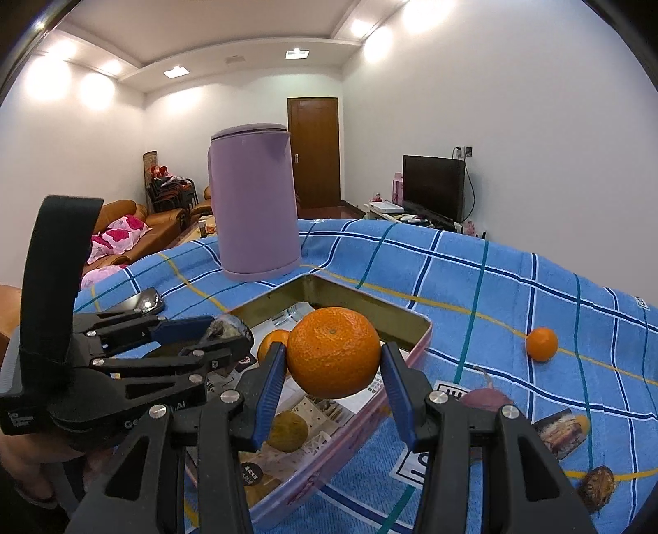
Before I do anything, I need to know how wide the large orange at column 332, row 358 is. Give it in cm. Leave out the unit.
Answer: 4.2
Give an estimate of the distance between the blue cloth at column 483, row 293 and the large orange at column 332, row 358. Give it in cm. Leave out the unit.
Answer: 25.9
